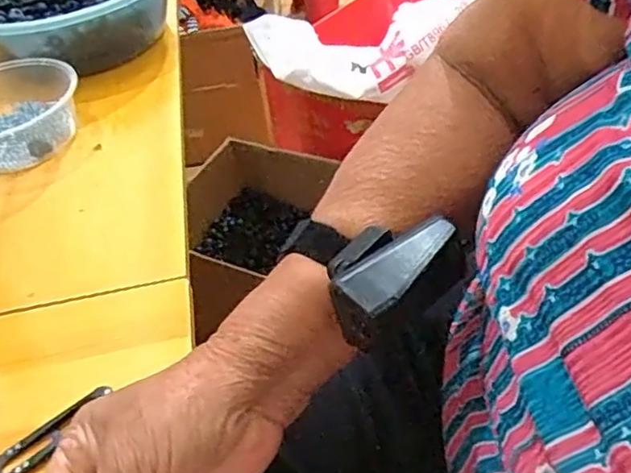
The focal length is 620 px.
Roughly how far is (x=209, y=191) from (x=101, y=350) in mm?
603

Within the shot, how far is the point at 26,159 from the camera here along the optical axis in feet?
1.926

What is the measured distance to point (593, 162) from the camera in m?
0.199

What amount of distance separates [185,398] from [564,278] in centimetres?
16.0

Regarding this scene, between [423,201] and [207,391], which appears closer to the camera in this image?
[207,391]

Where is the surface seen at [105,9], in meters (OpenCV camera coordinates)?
(-0.218, -0.236, 0.635)

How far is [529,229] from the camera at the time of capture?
223 mm

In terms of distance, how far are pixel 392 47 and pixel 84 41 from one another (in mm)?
379

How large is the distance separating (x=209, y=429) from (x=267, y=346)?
43 mm

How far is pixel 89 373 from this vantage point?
1.343 feet

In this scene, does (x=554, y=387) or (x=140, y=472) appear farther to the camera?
(x=140, y=472)

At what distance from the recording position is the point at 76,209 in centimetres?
54.4

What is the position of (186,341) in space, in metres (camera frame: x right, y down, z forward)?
(-0.088, 0.071, 0.426)

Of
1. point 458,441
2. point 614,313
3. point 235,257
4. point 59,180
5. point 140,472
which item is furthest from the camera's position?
point 235,257

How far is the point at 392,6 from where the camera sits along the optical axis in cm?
115.7

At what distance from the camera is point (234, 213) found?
1.027 meters

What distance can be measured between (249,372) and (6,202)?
0.372 metres

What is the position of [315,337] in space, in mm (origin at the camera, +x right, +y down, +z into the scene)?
(0, 47, 294)

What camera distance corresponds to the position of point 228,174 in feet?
3.342

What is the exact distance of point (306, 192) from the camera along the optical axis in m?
1.067

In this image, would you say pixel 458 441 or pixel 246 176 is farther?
pixel 246 176

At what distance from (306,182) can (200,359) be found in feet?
2.619

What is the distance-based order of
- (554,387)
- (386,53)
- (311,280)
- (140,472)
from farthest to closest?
(386,53) > (311,280) > (140,472) > (554,387)
